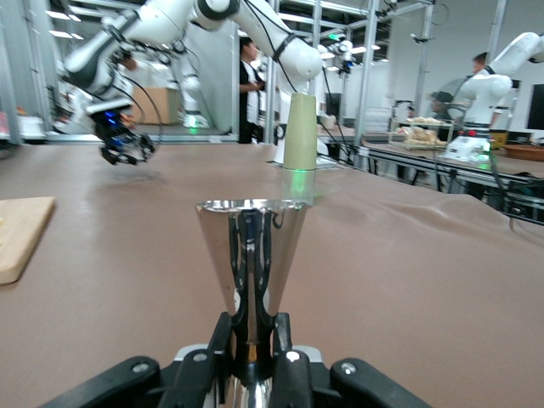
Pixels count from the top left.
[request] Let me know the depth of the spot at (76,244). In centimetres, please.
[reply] approx. 49 cm
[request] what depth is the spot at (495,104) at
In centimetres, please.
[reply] approx. 148 cm
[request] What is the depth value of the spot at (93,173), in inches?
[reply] approx. 38 in
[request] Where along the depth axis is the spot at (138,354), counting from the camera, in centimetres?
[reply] approx. 28 cm
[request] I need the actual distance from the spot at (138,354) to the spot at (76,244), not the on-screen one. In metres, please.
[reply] approx. 0.28 m
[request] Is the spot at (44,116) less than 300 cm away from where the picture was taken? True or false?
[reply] true
